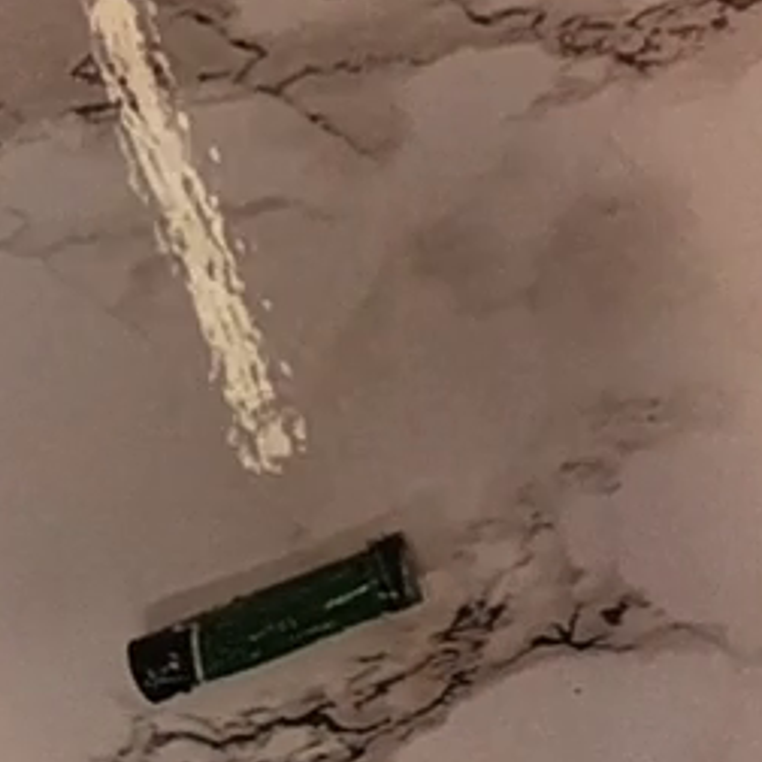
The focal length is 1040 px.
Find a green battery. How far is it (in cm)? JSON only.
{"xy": [361, 588], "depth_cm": 14.3}
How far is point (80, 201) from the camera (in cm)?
15.1
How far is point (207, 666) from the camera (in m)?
0.146
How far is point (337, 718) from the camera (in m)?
0.149
